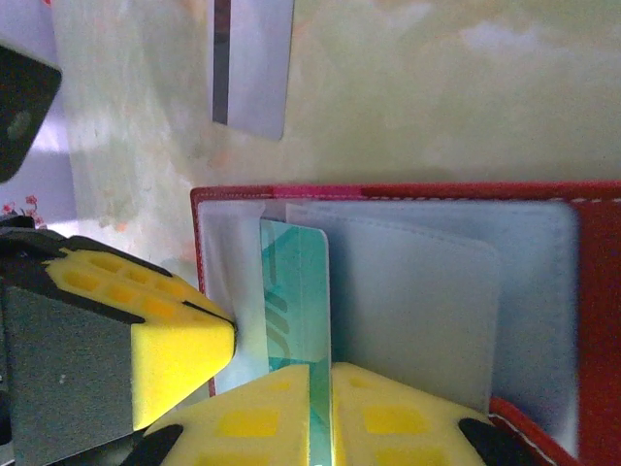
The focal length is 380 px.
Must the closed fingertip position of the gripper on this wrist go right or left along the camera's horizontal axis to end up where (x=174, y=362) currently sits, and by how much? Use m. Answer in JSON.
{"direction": "left", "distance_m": 0.045}

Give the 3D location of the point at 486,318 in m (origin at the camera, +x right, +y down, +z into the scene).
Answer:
(0.031, 0.015, 0.066)

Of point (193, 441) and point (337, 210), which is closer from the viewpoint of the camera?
point (193, 441)

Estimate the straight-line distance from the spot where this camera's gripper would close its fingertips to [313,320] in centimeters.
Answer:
1.5

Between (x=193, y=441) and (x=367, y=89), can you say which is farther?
(x=367, y=89)

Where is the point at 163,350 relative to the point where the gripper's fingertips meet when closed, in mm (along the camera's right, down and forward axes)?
(-47, -1, 21)

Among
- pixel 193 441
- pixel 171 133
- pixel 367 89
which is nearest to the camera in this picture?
pixel 193 441

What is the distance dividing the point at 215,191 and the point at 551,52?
125 mm

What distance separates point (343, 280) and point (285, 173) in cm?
4.2

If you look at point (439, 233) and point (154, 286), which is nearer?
point (439, 233)

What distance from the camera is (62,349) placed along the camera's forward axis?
0.339 feet

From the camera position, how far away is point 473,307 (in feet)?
0.223

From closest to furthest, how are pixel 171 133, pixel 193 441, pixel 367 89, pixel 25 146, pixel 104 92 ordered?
pixel 193 441, pixel 367 89, pixel 25 146, pixel 171 133, pixel 104 92

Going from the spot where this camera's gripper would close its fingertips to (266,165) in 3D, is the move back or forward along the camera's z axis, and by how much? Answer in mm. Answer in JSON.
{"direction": "forward", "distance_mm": 32}

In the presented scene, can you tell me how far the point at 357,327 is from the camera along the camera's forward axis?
9.1cm

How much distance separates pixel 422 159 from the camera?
79mm

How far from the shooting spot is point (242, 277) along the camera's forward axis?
134 mm

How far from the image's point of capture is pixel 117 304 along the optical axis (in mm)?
117

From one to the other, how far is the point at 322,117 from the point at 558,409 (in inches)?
3.18

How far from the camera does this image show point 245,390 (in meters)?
0.076

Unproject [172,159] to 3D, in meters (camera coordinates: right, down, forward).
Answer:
(-0.073, -0.038, 0.194)

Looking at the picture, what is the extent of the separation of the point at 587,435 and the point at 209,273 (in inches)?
5.45

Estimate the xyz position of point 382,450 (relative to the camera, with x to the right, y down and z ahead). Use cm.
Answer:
(1.0, 3.3, 5.6)

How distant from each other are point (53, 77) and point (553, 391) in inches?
6.34

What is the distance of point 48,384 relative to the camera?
0.104 metres

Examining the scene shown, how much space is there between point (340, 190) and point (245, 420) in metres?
0.057

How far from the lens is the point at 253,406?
0.231 ft
